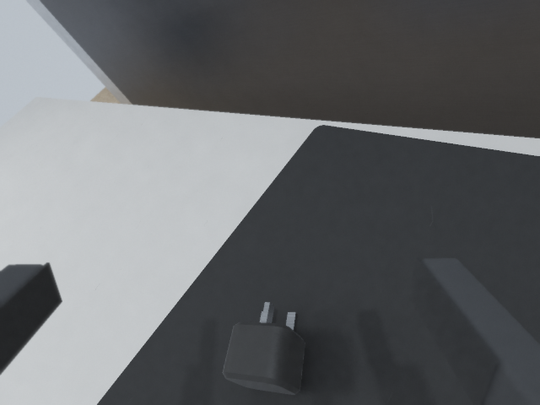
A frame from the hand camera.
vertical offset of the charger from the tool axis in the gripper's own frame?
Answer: Down: 10.5 cm
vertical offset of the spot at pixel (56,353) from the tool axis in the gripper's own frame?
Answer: Down: 22.2 cm
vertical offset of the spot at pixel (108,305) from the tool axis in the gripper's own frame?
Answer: Down: 18.3 cm
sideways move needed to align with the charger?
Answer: Right: 0.9 cm
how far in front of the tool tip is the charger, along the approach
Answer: About 6.4 cm
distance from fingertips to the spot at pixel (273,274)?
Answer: About 18.9 cm
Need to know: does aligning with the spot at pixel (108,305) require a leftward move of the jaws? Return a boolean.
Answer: True
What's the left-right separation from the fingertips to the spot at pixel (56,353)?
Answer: Left: 21.2 cm
